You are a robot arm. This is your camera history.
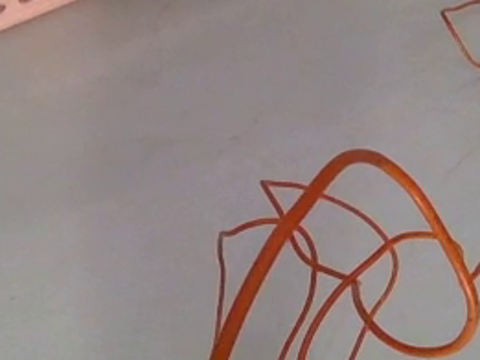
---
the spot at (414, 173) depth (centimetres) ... 32
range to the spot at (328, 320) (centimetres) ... 31
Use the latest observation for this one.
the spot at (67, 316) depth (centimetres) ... 31
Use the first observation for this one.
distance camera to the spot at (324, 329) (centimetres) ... 31
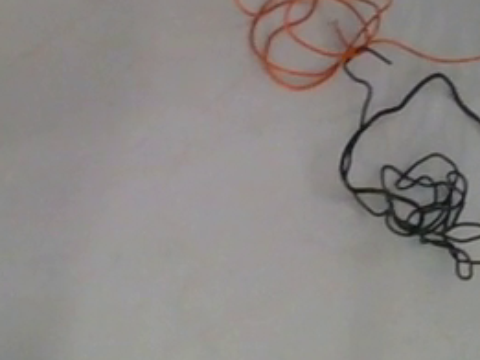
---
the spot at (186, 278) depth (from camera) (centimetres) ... 34
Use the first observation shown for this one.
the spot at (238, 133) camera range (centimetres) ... 33
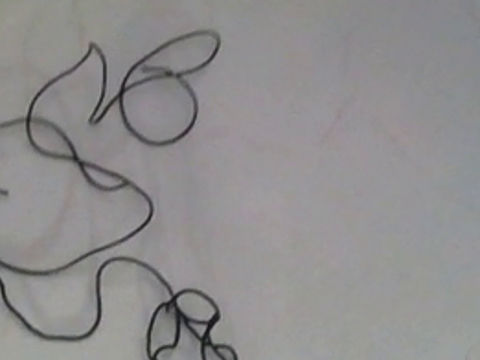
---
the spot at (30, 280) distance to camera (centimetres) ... 32
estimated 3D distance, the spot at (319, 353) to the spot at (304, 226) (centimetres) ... 7
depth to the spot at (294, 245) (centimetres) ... 37
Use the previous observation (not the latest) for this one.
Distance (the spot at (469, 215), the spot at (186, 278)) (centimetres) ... 16
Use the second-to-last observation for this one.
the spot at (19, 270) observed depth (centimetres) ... 32
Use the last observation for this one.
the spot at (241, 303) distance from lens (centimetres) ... 34
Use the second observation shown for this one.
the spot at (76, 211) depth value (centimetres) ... 33
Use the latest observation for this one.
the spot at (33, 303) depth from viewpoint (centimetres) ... 32
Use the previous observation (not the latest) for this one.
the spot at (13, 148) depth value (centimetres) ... 33
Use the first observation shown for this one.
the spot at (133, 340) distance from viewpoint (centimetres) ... 31
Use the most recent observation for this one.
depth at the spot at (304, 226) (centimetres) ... 37
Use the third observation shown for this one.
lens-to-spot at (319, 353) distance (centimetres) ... 34
